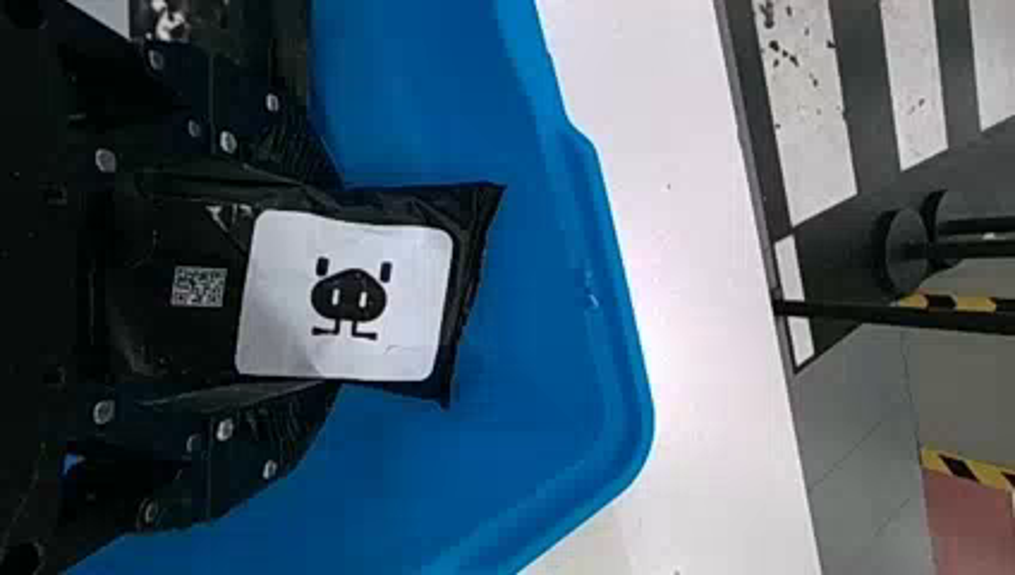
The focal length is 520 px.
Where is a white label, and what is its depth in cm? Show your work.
Pixel: (348, 281)
Edge pixels: (246, 290), (441, 313)
Size in the image = sqrt((441 - 246)**2 + (313 - 290)**2) = 196 px
Actual size ~ 6.0 cm
Distance = focal length * actual size / size in the image = 520 * 6.0 / 196 = 15.9 cm
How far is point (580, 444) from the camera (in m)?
0.185
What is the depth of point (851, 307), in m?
1.357
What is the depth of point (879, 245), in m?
1.880
